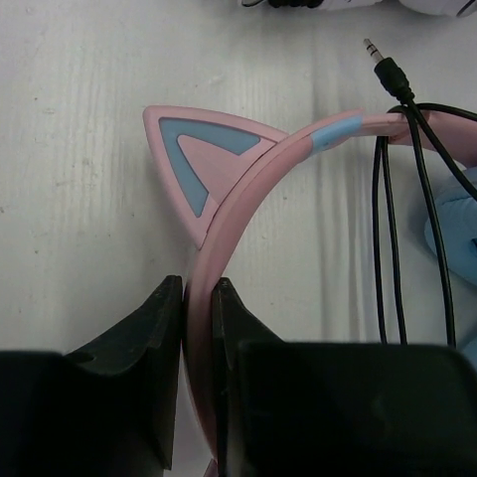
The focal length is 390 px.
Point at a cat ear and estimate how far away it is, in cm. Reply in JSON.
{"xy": [204, 149], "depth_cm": 13.5}
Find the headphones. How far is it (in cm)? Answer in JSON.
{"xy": [222, 161], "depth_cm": 13.5}
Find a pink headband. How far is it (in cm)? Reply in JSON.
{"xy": [237, 181], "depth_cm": 13.4}
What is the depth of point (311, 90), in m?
0.18
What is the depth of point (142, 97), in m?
0.16
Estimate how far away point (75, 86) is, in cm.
15.5
